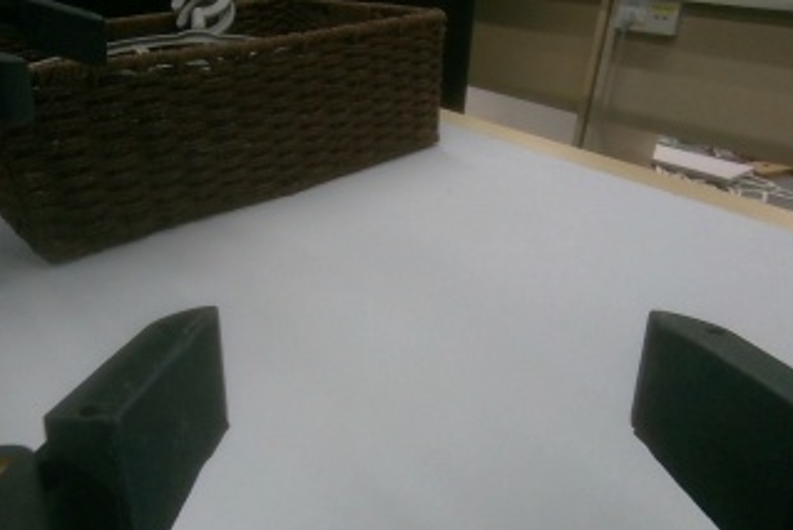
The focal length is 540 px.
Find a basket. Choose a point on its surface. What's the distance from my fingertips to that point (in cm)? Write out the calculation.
Where the fingertips would meet: pixel (422, 330), depth ≈ 11.2 cm
Basket: pixel (180, 133), depth ≈ 37.7 cm
Forward = object depth - fingertip depth = 37.7 - 11.2 = 26.5 cm
Right of the fingertips ≈ -14.8 cm
Down from the fingertips ≈ -12.2 cm
Total distance = √(forward² + right² + down²) = √(26.5² + (-14.8)² + (-12.2)²) = 32.7 cm
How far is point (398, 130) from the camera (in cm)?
51.3
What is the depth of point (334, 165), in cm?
47.6
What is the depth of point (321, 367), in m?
0.28
